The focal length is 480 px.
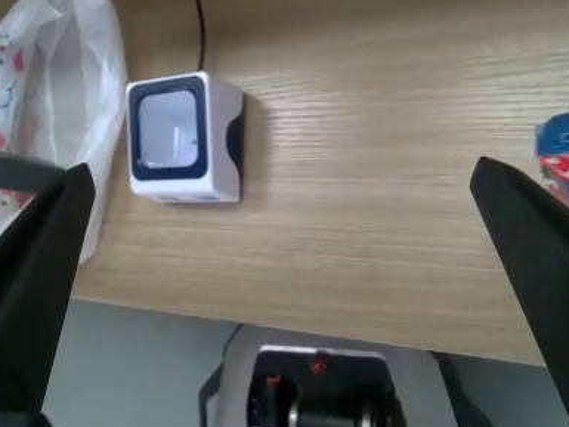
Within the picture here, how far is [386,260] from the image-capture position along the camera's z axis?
0.407 m

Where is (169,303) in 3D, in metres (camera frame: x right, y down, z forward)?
(-0.117, 0.091, 0.486)

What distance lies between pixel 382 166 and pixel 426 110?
0.057 m

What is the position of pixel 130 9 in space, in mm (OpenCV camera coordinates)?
(-175, -234, 534)

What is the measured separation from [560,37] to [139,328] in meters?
1.278

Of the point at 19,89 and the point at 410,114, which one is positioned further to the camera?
the point at 19,89

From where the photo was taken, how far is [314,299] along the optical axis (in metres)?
0.428

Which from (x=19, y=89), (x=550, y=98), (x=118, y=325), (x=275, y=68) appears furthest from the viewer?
(x=118, y=325)

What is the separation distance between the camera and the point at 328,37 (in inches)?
17.26

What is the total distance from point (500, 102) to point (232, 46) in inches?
9.84

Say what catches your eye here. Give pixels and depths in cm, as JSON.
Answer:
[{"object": "white translucent plastic shopping bag", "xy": [52, 58], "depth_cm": 57.1}]

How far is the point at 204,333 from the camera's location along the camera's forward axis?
130.1cm

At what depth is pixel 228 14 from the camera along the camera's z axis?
1.581 feet

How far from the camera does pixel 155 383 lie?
1354 mm

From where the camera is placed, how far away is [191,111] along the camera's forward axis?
0.415 metres

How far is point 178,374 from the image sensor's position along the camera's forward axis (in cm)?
132.7

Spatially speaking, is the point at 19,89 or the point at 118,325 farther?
the point at 118,325

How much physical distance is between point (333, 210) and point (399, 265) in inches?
2.82
